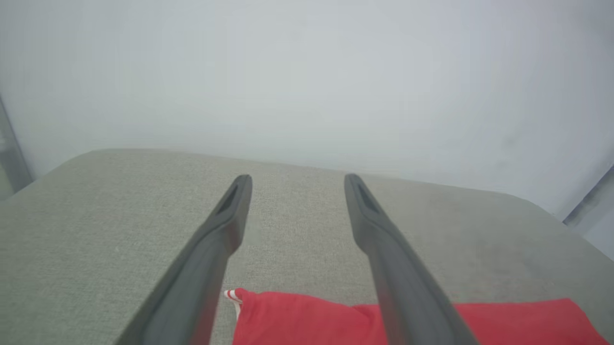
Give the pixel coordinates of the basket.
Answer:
not in frame
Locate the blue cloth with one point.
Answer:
not in the image
